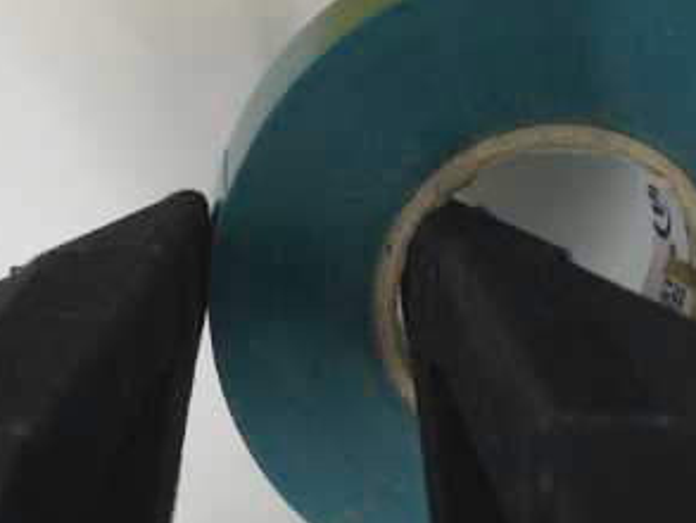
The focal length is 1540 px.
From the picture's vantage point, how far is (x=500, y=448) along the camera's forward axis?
108 mm

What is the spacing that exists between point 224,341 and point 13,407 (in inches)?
2.03

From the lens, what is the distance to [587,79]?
0.466 ft

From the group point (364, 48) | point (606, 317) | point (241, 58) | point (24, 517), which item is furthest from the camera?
point (241, 58)

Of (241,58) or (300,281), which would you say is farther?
(241,58)

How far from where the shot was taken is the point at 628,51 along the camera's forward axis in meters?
0.142

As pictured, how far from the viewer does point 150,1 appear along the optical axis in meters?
0.187

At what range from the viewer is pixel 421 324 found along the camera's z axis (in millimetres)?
142

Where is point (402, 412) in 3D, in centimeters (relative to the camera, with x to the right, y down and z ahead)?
(0.5, 1.5, 15.1)

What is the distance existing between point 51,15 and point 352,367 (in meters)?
0.065

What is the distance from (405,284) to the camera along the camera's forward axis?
150 millimetres

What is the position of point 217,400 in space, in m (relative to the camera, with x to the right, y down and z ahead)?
(-0.017, 0.018, 0.198)

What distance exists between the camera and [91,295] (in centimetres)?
12.1

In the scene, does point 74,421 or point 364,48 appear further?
point 364,48

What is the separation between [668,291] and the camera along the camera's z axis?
16.1 centimetres

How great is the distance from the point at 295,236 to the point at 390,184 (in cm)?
1.0

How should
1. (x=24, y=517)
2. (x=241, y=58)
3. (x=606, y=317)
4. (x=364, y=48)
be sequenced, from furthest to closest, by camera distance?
(x=241, y=58) → (x=364, y=48) → (x=606, y=317) → (x=24, y=517)

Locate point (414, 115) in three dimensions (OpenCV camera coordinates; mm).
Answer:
(6, -13, 141)

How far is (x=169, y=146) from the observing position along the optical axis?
0.626 feet

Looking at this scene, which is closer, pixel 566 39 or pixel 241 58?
pixel 566 39
